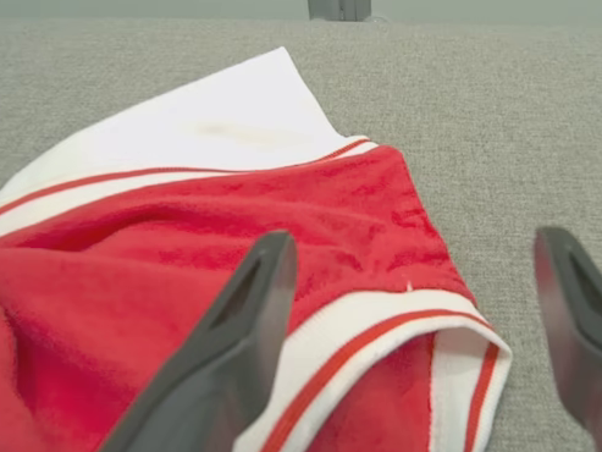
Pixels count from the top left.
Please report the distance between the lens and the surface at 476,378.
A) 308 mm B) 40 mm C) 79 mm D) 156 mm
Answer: D
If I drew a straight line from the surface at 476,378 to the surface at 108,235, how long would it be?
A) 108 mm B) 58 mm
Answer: A
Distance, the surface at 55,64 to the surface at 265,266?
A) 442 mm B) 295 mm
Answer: B
